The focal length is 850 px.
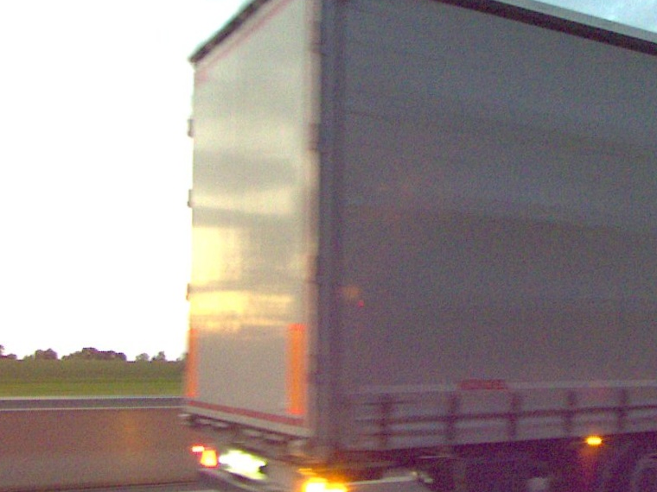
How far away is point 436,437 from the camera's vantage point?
224 inches

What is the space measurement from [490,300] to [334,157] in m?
1.49

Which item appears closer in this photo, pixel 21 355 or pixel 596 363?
pixel 21 355

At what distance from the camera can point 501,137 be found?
6.09 m

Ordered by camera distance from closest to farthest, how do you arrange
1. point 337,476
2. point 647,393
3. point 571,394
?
point 337,476
point 571,394
point 647,393

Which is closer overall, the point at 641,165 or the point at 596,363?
the point at 596,363

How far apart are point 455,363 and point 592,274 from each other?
4.64 feet

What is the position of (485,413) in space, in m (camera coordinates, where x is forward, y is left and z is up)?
(5.83, -1.10, -1.12)

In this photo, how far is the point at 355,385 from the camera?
17.8 feet

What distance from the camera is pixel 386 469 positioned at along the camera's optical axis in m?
6.13

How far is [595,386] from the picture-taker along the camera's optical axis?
250 inches

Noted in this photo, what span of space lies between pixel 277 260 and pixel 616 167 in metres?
3.01

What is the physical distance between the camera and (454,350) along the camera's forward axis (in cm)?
581

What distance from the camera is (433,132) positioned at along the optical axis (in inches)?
230

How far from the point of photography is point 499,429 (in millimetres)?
5864

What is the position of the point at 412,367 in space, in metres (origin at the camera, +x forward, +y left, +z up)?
(5.64, -0.57, -0.79)

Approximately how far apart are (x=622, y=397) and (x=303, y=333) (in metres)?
2.79

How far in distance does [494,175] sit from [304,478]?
2.45m

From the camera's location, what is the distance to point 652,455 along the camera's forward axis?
6.66 metres

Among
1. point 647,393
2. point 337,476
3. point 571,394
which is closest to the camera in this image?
point 337,476

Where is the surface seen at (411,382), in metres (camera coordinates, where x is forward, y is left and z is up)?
(5.63, -0.56, -0.88)

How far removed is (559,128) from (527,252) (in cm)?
94

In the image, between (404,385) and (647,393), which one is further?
(647,393)
